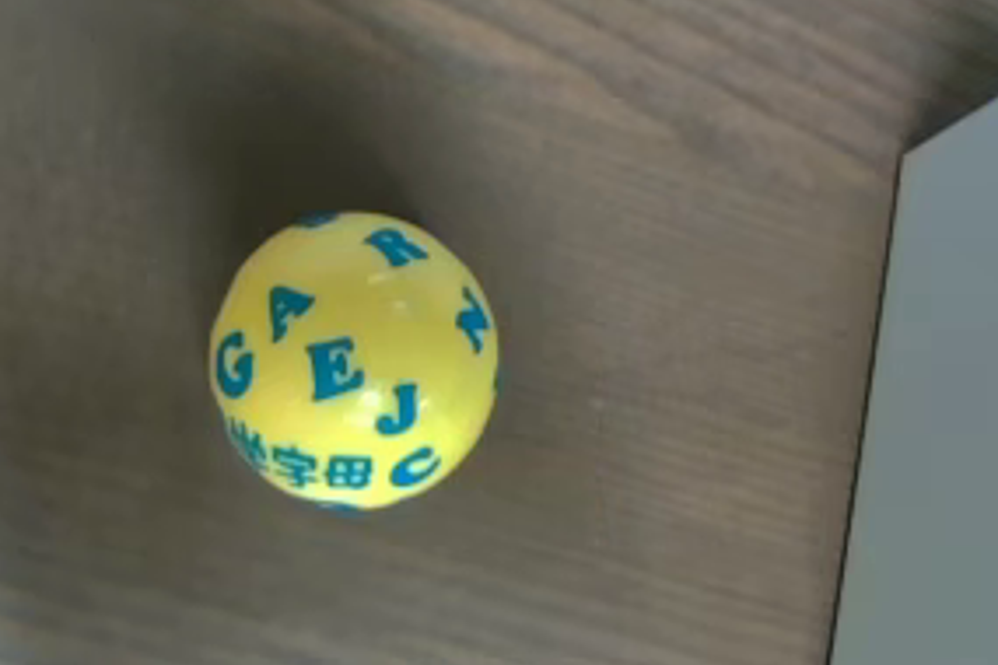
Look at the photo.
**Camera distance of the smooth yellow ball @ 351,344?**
23.0 centimeters

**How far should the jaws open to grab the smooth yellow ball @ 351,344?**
6.1 centimeters

